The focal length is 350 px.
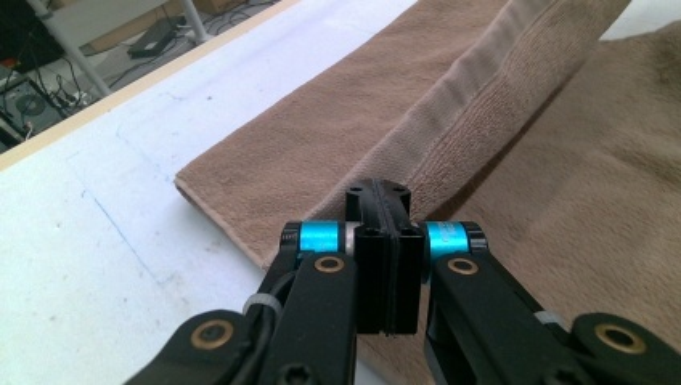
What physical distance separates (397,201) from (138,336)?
0.20m

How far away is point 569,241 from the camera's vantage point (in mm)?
205

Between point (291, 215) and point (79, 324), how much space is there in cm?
15.1

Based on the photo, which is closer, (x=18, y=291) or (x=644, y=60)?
(x=18, y=291)

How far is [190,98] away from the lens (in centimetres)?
38.2

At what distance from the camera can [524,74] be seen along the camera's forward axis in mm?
208

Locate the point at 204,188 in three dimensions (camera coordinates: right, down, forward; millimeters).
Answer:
(-103, -3, 265)

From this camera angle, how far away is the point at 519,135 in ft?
0.87

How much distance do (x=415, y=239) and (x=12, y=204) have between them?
39.0cm

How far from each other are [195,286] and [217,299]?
2.0cm

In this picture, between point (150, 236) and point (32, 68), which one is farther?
point (32, 68)

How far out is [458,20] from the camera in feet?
1.21

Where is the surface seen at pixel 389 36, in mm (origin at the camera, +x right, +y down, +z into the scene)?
(52, -166, 369)

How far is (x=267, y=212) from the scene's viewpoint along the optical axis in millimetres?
244

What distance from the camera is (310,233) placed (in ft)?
0.29

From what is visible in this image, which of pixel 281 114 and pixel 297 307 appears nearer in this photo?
pixel 297 307

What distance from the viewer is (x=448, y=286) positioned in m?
0.07

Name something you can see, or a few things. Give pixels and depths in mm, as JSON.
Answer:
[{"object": "towel", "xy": [500, 105], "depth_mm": 200}]
